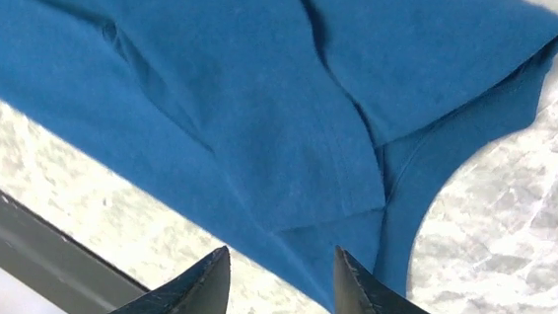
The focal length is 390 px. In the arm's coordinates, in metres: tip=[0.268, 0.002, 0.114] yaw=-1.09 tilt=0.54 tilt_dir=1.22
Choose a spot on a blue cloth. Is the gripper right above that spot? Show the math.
Blue cloth: pixel (300, 113)
Going straight down, the gripper lands at: (346, 170)
Gap right in the image: about -0.029 m
Gap up in the image: about 0.031 m
Image right, in the arm's axes = (cos(yaw), sin(yaw)) = (cos(-1.09), sin(-1.09)) = (0.462, -0.887)
Image up, in the arm's axes = (-sin(yaw), cos(yaw)) = (0.887, 0.462)
Move = gap right * image right + gap up * image up = -0.029 * (0.462, -0.887) + 0.031 * (0.887, 0.462) = (0.014, 0.040) m
Goal = tip + move = (0.268, 0.002) + (0.014, 0.040) = (0.282, 0.042) m
Distance to move = sqrt(0.014^2 + 0.040^2) = 0.042 m
Lined up (within 0.02 m)? 0.042 >= 0.02, so no
